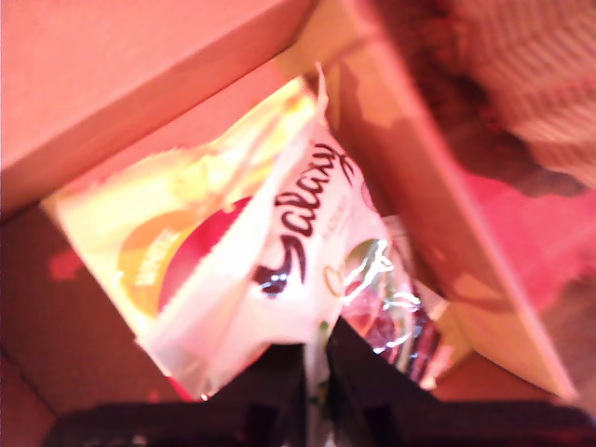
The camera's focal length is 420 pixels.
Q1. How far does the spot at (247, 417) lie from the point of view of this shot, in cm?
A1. 5.6

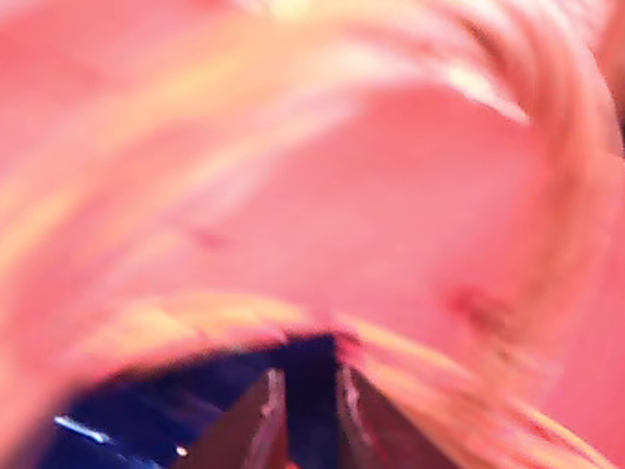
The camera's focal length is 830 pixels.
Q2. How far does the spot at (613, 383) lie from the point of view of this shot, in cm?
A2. 37.8

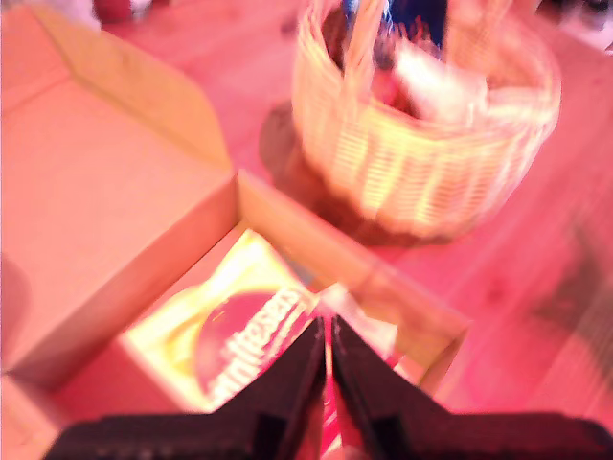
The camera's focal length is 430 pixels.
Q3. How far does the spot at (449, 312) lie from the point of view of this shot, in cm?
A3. 27.8

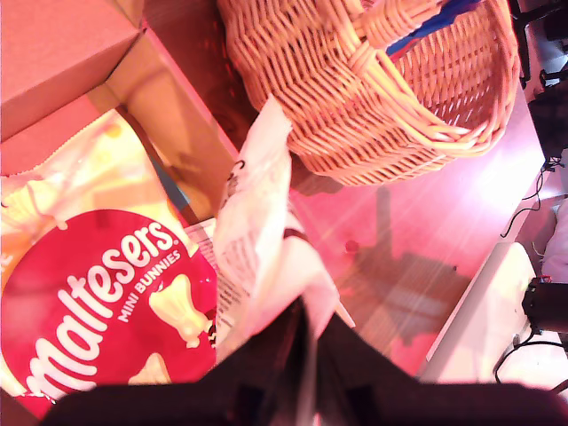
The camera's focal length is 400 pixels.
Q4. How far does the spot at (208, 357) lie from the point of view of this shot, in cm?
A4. 23.2

